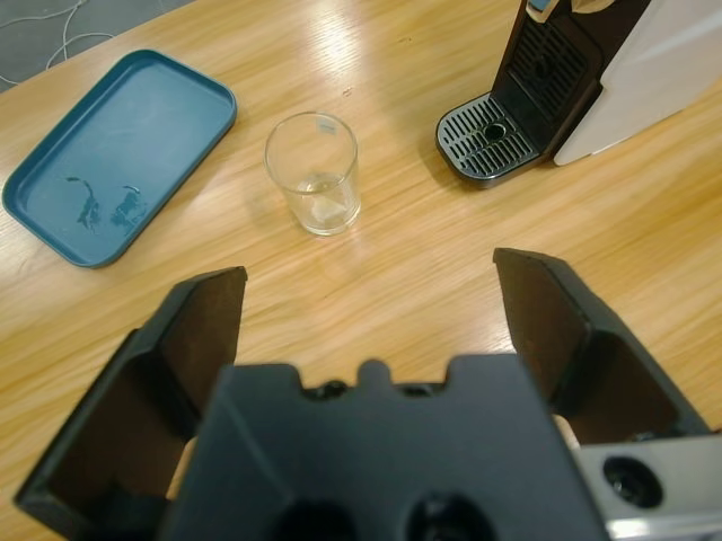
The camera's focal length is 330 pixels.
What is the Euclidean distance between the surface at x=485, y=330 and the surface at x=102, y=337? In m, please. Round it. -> approximately 0.35 m
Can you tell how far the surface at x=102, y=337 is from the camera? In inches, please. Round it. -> approximately 12 in
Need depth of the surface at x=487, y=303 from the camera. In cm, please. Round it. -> approximately 30 cm
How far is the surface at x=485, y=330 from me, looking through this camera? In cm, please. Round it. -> approximately 30 cm
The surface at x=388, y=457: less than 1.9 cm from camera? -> no
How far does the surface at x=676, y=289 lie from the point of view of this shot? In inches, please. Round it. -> approximately 12 in
